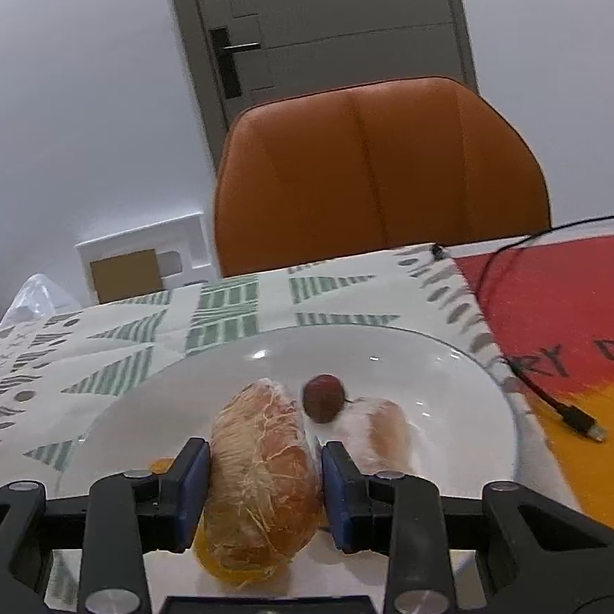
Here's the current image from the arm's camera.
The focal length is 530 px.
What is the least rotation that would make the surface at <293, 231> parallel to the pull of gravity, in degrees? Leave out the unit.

23

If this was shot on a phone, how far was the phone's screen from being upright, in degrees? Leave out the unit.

25

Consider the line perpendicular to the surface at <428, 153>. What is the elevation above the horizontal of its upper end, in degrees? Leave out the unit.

17

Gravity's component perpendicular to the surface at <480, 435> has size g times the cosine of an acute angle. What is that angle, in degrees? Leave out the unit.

40

